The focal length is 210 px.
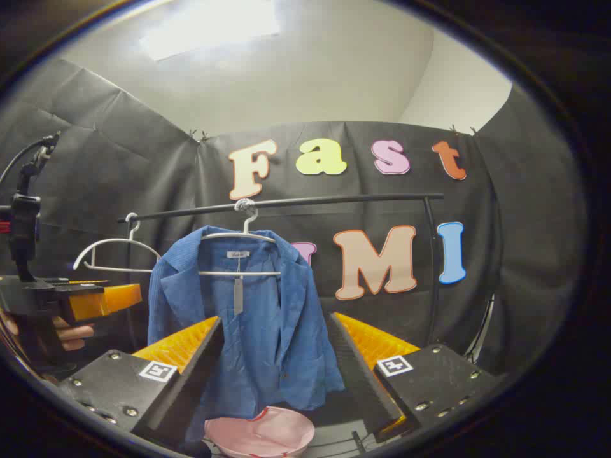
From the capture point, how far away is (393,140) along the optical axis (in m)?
0.956

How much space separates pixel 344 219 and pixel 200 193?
2.348 feet

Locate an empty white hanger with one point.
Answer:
(115,254)

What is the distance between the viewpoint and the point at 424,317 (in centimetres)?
70.9

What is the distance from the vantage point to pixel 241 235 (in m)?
0.429

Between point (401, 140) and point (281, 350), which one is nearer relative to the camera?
point (281, 350)

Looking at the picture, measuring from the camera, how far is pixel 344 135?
3.239 ft

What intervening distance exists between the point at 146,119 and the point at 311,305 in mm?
1155

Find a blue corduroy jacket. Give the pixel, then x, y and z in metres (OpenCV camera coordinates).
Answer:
[252, 318], at (-0.118, 0.240, 0.424)

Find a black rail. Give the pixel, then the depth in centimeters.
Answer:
[309, 201], 47.2 centimeters

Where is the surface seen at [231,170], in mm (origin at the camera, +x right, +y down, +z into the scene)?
(-367, -348, 954)

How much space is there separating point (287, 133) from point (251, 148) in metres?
0.227

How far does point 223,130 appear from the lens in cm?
130.8

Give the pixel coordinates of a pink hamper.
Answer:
[261, 432]

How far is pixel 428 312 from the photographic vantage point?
0.714 metres

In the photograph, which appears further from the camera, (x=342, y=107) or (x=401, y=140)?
(x=342, y=107)

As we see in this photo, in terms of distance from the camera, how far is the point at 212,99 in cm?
137.9

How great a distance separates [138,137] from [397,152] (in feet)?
4.169

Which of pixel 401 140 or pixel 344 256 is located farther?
pixel 401 140

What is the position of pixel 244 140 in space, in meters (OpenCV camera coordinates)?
(-0.326, -0.575, 1.019)

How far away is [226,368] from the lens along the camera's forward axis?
343 millimetres
